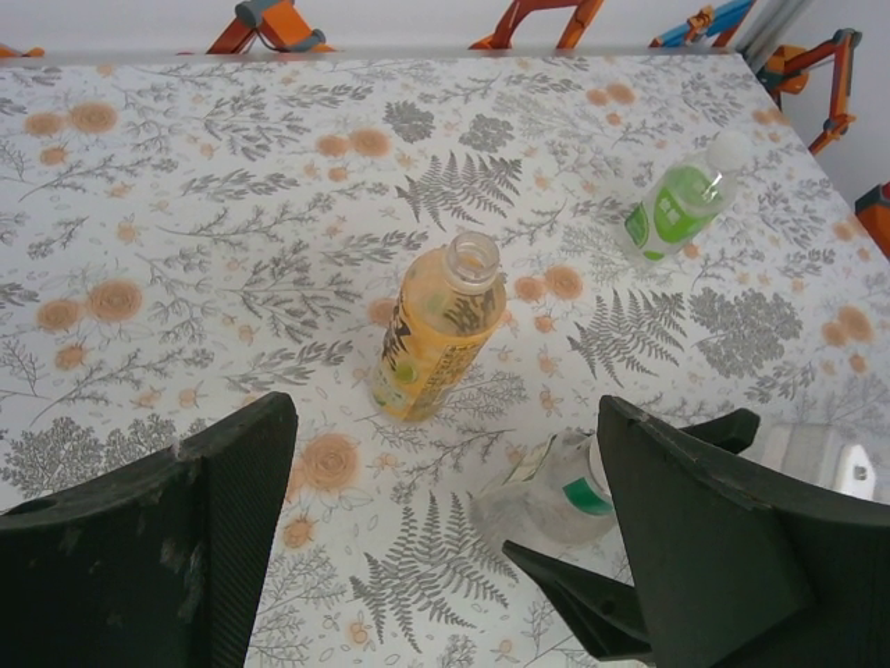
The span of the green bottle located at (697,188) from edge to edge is 6.2 centimeters.
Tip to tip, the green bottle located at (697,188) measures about 13.7 centimeters.
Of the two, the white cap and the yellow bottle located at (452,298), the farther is the white cap.
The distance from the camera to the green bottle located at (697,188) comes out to 50.1 centimeters.
